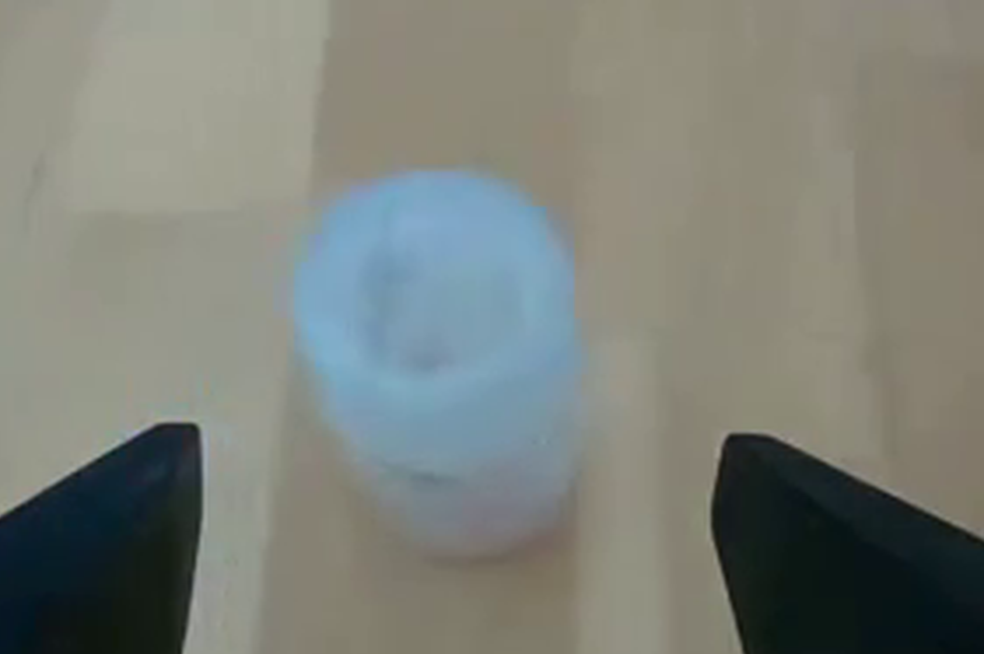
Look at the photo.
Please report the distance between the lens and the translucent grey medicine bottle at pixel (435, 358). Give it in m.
About 0.123 meters.

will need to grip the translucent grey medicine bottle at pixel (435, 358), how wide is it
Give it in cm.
About 3.1 centimeters.

